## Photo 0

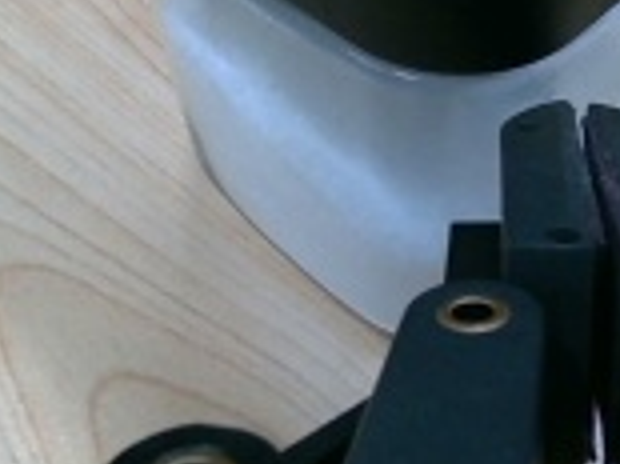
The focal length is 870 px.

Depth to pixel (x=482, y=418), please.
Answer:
Approx. 61 millimetres.
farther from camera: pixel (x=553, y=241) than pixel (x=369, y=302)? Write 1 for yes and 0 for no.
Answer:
0
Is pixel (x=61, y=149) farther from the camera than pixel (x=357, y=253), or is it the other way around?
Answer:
Pixel (x=61, y=149).
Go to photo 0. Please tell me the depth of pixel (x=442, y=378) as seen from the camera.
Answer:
Approx. 65 millimetres.
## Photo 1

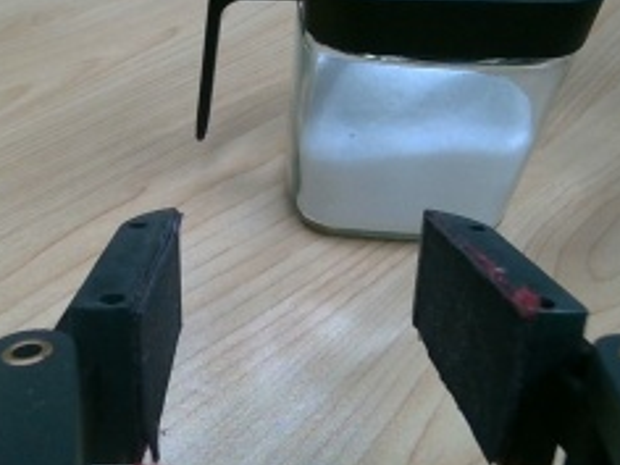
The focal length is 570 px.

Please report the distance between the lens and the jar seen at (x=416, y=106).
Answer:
Approx. 164 millimetres.
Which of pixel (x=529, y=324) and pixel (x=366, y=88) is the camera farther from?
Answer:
Pixel (x=366, y=88).
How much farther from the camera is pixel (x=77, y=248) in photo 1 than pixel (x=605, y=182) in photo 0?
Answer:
92 millimetres.
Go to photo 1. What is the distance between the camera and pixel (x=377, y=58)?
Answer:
Approx. 145 millimetres.
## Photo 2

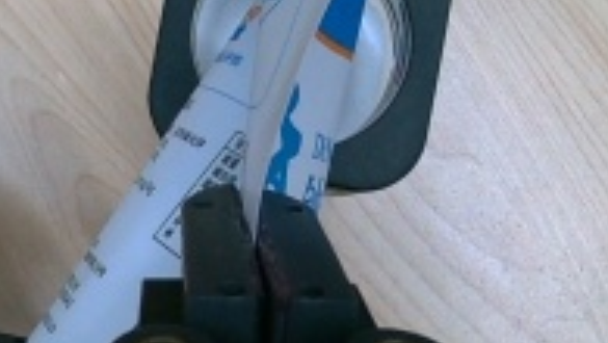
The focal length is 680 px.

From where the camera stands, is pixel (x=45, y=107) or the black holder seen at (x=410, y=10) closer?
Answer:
The black holder seen at (x=410, y=10).
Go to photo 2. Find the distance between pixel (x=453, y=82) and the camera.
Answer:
Approx. 274 millimetres.
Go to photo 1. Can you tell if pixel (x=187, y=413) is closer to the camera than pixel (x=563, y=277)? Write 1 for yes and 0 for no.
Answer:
1
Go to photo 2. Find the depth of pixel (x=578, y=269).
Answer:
Approx. 279 millimetres.
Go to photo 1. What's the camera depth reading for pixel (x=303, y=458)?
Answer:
Approx. 138 millimetres.
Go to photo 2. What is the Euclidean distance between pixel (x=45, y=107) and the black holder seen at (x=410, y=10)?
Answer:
Approx. 138 millimetres.
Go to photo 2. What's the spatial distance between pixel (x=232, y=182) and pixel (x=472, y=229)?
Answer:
Approx. 165 millimetres.
